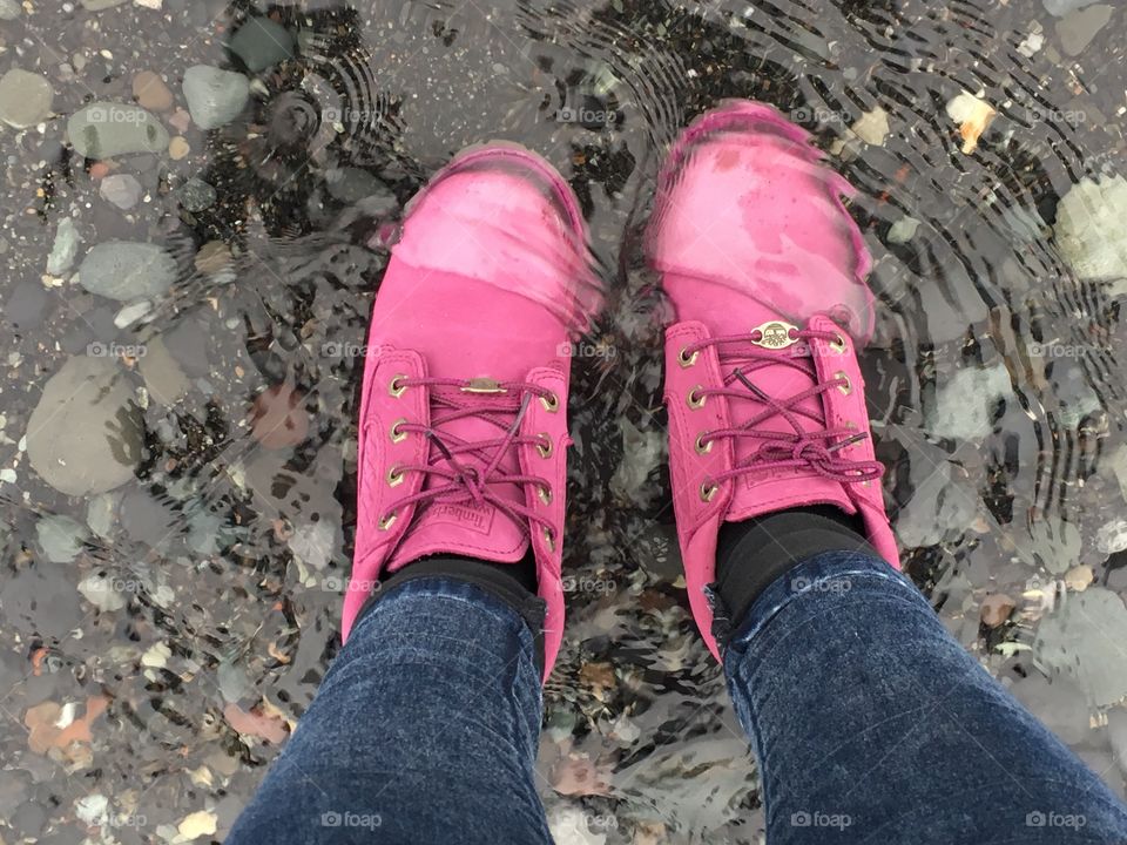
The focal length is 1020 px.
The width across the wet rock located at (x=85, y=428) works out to 6.5 centimetres.
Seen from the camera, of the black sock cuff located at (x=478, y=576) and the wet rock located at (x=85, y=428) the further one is the wet rock.
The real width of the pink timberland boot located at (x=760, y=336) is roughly 9.5 centimetres.
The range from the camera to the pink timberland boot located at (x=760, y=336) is 47.2 centimetres.
